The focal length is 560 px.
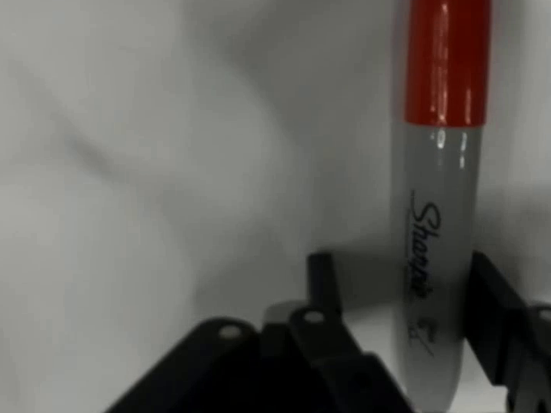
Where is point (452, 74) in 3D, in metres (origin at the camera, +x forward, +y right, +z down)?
(0.138, 0.043, -0.032)

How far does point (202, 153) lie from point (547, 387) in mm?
107

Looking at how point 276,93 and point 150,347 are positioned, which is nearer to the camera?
point 276,93

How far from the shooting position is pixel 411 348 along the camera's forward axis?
163 millimetres

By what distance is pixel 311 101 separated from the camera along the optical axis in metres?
0.157

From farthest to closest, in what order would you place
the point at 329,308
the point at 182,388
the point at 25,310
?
the point at 25,310 → the point at 329,308 → the point at 182,388

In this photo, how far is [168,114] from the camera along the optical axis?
16.0 cm

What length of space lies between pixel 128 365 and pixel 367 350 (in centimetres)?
7.7

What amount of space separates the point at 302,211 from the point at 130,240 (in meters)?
0.053

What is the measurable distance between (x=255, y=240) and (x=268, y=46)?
56mm

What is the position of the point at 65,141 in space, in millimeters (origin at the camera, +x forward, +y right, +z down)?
(164, -60, -18)

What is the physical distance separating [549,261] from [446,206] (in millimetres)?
45

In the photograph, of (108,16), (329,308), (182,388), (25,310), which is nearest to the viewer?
(182,388)

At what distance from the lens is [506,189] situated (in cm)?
16.1

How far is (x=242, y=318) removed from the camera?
0.176m

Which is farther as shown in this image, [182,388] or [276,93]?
[276,93]

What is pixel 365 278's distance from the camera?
171 millimetres

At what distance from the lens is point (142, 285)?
17.5 cm

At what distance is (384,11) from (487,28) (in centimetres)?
2.7

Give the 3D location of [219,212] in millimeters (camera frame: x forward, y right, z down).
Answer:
(167, -16, 2)

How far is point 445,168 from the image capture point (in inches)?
5.70

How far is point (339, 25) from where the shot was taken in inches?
5.96

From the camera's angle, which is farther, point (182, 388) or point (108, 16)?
point (108, 16)
